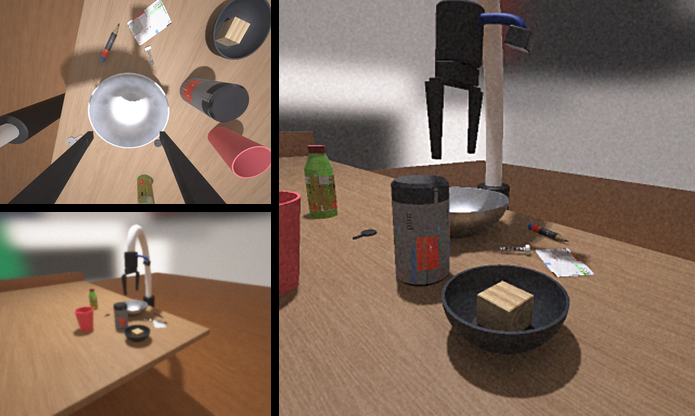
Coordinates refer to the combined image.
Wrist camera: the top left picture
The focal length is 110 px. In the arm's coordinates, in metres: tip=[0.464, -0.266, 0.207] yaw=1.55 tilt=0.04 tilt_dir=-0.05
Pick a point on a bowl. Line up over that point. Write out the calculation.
Bowl: at (128, 110)
Where the gripper would land: (129, 107)
Offset right in the image ≈ -0.003 m
Offset up in the image ≈ -0.007 m
Image right, in the arm's axes = (cos(yaw), sin(yaw)) = (cos(1.55), sin(1.55)) = (0.021, 1.000)
Image up, in the arm's axes = (-sin(yaw), cos(yaw)) = (-1.000, 0.021)
Move = offset right · image right + offset up · image up = -0.003 · (0.021, 1.000) + (-0.007) · (-1.000, 0.021) = (0.007, -0.003) m
Goal = tip + move = (0.464, -0.266) + (0.007, -0.003) = (0.471, -0.269) m
Length of the move = √(0.007² + (-0.003)²) = 0.008 m
Already lined up (within 0.02 m)? 0.008 < 0.02, so yes
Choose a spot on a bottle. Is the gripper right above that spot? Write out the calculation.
Bottle: at (144, 190)
Where the gripper would land: (129, 107)
Offset right in the image ≈ 0.047 m
Offset up in the image ≈ -0.245 m
Image right, in the arm's axes = (cos(yaw), sin(yaw)) = (cos(1.55), sin(1.55)) = (0.021, 1.000)
Image up, in the arm's axes = (-sin(yaw), cos(yaw)) = (-1.000, 0.021)
Move = offset right · image right + offset up · image up = 0.047 · (0.021, 1.000) + (-0.245) · (-1.000, 0.021) = (0.246, 0.042) m
Goal = tip + move = (0.464, -0.266) + (0.246, 0.042) = (0.710, -0.224) m
Length of the move = √(0.246² + 0.042²) = 0.250 m
Lined up (within 0.02 m)? 0.250 ≥ 0.02, so no
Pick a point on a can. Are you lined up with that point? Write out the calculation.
Can: at (215, 98)
Where the gripper would land: (129, 107)
Offset right in the image ≈ 0.140 m
Offset up in the image ≈ 0.060 m
Image right, in the arm's axes = (cos(yaw), sin(yaw)) = (cos(1.55), sin(1.55)) = (0.021, 1.000)
Image up, in the arm's axes = (-sin(yaw), cos(yaw)) = (-1.000, 0.021)
Move = offset right · image right + offset up · image up = 0.140 · (0.021, 1.000) + 0.060 · (-1.000, 0.021) = (-0.057, 0.141) m
Goal = tip + move = (0.464, -0.266) + (-0.057, 0.141) = (0.407, -0.125) m
Length of the move = √((-0.057)² + 0.141²) = 0.152 m
Lined up (within 0.02 m)? 0.152 ≥ 0.02, so no
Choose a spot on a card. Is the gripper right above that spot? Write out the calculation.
Card: at (149, 22)
Where the gripper would land: (129, 107)
Offset right in the image ≈ 0.045 m
Offset up in the image ≈ 0.202 m
Image right, in the arm's axes = (cos(yaw), sin(yaw)) = (cos(1.55), sin(1.55)) = (0.021, 1.000)
Image up, in the arm's axes = (-sin(yaw), cos(yaw)) = (-1.000, 0.021)
Move = offset right · image right + offset up · image up = 0.045 · (0.021, 1.000) + 0.202 · (-1.000, 0.021) = (-0.201, 0.049) m
Goal = tip + move = (0.464, -0.266) + (-0.201, 0.049) = (0.263, -0.217) m
Length of the move = √((-0.201)² + 0.049²) = 0.207 m
Lined up (within 0.02 m)? 0.207 ≥ 0.02, so no
